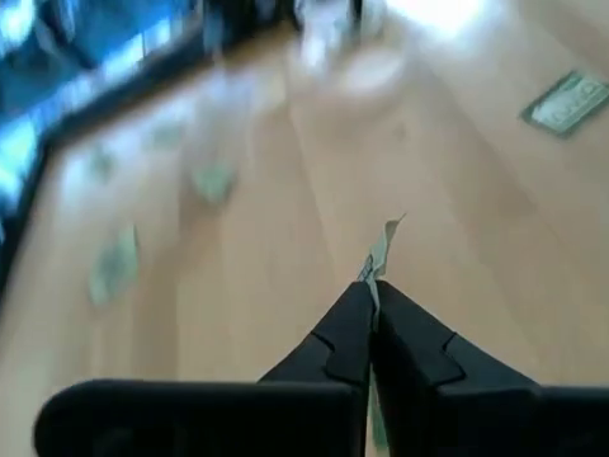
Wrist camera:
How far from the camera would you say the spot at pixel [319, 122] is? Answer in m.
That's 0.401 m.
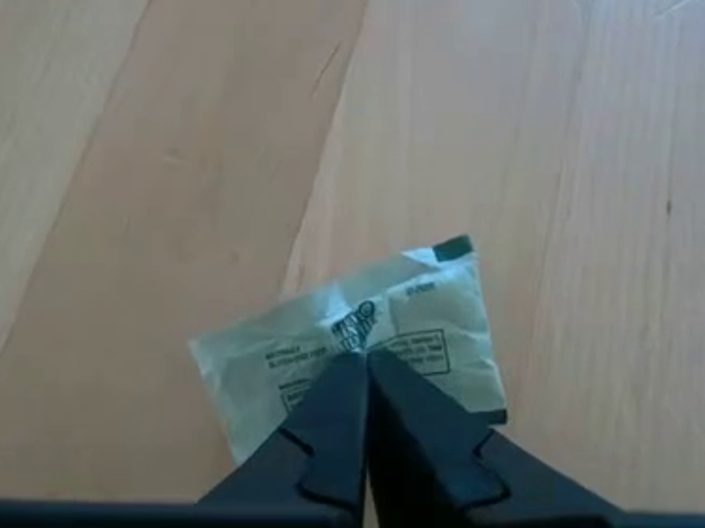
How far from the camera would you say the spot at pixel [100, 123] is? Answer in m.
That's 0.108 m.
